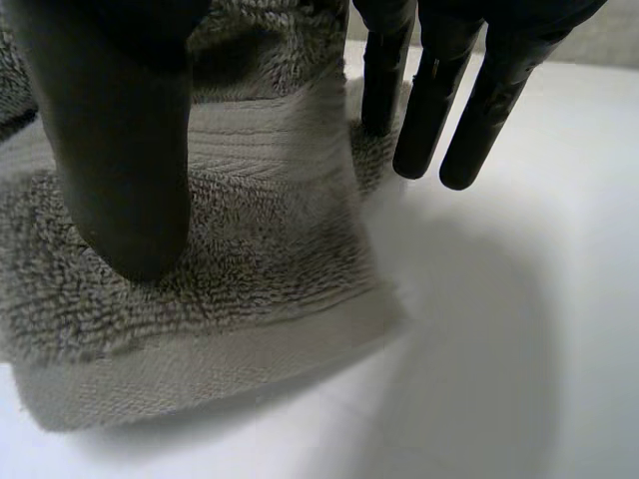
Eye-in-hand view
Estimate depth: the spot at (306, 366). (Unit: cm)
12.4 cm
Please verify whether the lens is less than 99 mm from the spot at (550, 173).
no
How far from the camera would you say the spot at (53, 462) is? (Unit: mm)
107 mm
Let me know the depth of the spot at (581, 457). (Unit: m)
0.104 m
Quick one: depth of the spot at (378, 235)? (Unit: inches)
7.3 in
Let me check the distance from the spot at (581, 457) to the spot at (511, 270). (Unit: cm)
7.3 cm
